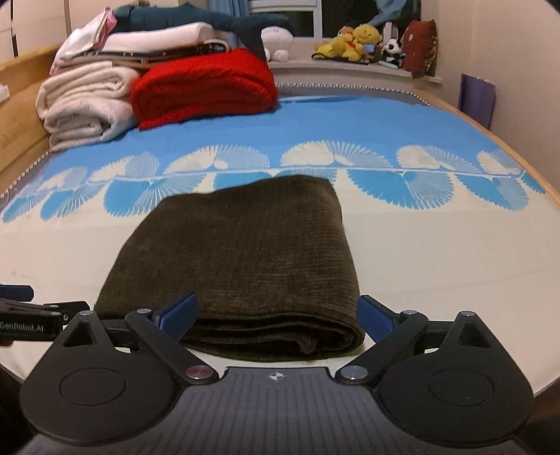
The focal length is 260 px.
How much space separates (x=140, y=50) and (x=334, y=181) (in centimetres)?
103.6

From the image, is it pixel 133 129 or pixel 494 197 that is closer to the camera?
pixel 494 197

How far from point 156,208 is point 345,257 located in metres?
0.326

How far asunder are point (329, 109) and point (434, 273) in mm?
854

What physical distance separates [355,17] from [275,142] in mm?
1970

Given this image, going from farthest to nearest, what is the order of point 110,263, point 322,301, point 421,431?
point 110,263, point 322,301, point 421,431

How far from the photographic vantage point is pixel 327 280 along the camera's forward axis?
0.944 ft

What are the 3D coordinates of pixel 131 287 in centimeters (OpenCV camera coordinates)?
(-19.3, 6.9, 29.6)

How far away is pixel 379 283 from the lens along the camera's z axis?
35.5 cm

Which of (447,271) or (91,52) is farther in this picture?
(91,52)

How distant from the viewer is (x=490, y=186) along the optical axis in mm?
548

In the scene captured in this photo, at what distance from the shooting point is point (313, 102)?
42.03 inches

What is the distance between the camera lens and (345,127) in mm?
817

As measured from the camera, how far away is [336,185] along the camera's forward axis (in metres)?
0.551

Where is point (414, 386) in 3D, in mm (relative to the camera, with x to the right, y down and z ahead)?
(31, 36, 48)

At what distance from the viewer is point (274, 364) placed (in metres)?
0.272

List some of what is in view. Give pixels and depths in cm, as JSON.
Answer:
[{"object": "pants", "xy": [238, 251], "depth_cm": 34.5}]

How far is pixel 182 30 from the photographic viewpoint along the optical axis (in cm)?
80.4
